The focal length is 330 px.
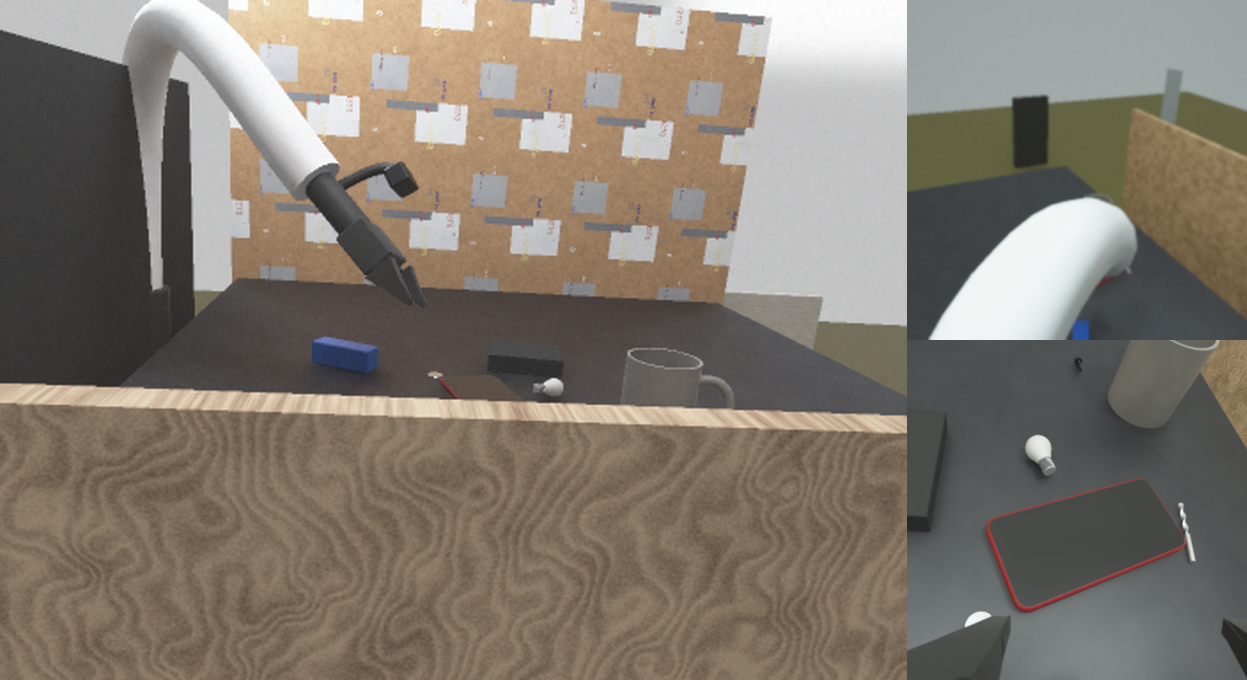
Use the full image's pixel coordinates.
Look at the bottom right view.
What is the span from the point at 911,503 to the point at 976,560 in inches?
2.29

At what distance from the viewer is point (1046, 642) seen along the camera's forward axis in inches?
8.66

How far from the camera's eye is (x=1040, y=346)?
0.39m

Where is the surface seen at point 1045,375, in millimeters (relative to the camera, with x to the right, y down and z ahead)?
(-35, -148, 365)

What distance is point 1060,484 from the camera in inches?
11.50

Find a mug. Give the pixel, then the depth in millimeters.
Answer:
[1159,372], 309 millimeters

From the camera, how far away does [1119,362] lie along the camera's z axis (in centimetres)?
41.7

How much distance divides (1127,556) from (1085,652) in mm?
79

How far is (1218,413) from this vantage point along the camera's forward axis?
0.42m

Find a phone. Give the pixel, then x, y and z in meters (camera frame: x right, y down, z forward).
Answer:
[1081, 541], at (0.003, 0.025, 0.258)

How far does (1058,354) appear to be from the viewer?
1.286ft

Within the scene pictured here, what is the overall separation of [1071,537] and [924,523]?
107 millimetres

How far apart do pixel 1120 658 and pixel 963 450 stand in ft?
0.68

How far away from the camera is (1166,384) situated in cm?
31.7

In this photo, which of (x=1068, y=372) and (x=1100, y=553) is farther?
(x=1068, y=372)

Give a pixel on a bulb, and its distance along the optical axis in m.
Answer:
[1040, 453], 0.281 m

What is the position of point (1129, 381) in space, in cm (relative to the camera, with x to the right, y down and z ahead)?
(5.2, -12.8, 33.2)

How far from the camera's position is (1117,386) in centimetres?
34.9

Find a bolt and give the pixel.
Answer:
(1079, 362)
